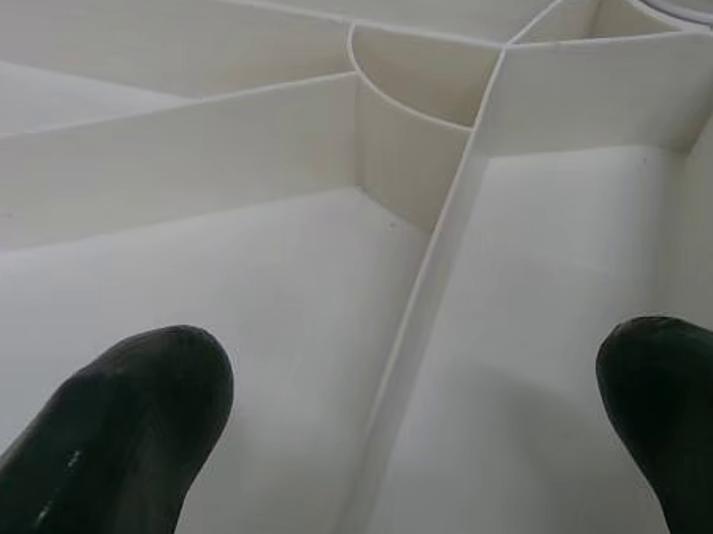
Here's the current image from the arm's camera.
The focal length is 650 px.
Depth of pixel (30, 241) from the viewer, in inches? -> 7.1 inches
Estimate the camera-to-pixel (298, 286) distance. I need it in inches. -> 6.4 inches
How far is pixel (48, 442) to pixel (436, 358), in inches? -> 3.4 inches
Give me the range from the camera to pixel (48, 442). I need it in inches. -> 2.5 inches
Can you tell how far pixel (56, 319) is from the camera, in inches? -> 6.4 inches
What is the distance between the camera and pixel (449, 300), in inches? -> 5.8 inches
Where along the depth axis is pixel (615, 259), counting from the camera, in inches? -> 6.1 inches
